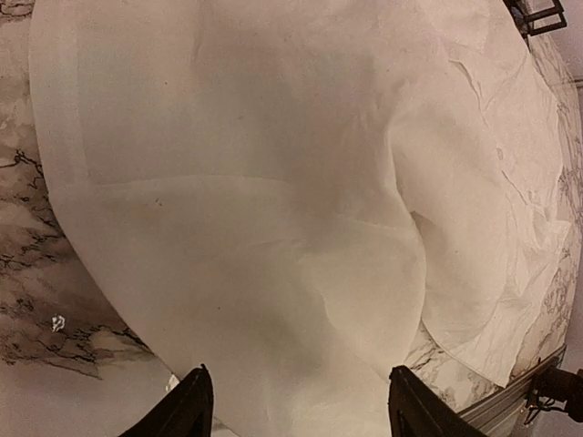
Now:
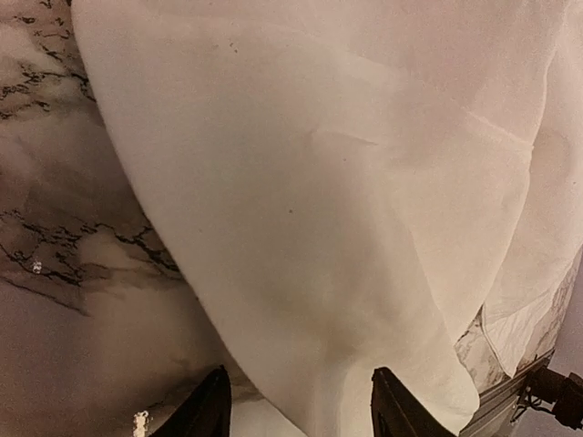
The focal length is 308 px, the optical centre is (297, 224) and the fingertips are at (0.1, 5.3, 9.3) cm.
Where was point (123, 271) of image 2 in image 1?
[120, 352]
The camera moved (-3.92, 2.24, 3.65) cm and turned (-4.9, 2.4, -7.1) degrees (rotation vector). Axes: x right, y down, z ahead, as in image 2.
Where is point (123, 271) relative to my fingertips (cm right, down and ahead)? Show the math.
Same point in image 1: (120, 352)
Lens distortion: too large to triangulate
Depth ~ 7.3 cm
Right of the camera ~ -4.7 cm
Down from the camera ~ 1.3 cm
From the fingertips = (right, down, depth) - fingertips = (-4.7, 1.3, 7.3) - (0.1, 5.3, 9.3) = (-4.8, -4.0, -2.0) cm
Is that point where the fingertips would close? no
